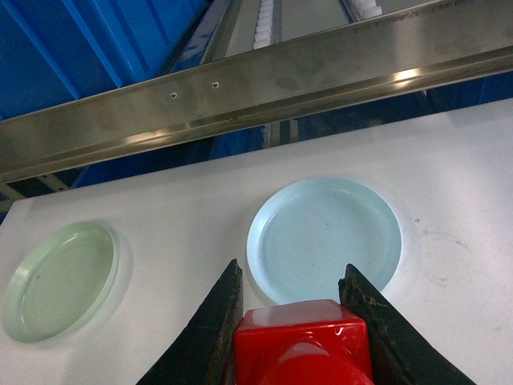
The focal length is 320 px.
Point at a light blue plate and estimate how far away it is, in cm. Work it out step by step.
Location: (321, 224)
Edge pixels: (247, 243), (400, 234)
Size in pixels = √((400 - 247)² + (243 - 234)²) = 153 px
True size ≈ 18.1 cm
Depth = focal length × true size / size in pixels = 320 × 18.1 / 153 = 37.9 cm
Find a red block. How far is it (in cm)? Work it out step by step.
Location: (310, 342)
Edge pixels: (234, 342), (368, 342)
Size in pixels = 368 - 234 = 134 px
True size ≈ 3.2 cm
Depth = focal length × true size / size in pixels = 320 × 3.2 / 134 = 7.6 cm
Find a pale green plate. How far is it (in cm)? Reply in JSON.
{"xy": [61, 284], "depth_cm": 47.5}
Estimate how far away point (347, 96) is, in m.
0.396
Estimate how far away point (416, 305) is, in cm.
33.0
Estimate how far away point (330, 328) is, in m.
0.074
